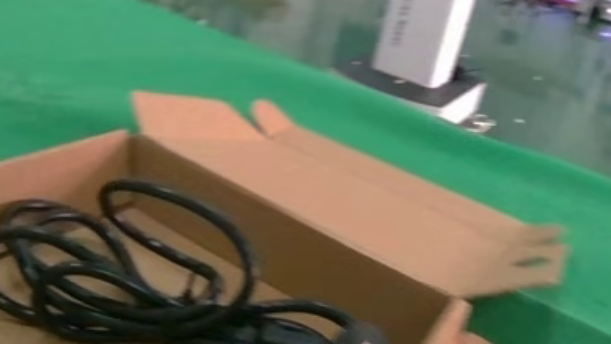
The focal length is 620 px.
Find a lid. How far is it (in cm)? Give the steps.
Position in the image: (439, 236)
Endpoints: (133, 100), (554, 283)
Apparent size = sqrt((554 - 133)^2 + (283 - 100)^2) = 459 px
Actual size: about 30.7 cm
Depth = focal length * actual size / apparent size = 620 * 30.7 / 459 = 41.5 cm
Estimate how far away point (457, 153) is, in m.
0.626
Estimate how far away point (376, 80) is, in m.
2.458
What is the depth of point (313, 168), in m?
0.528
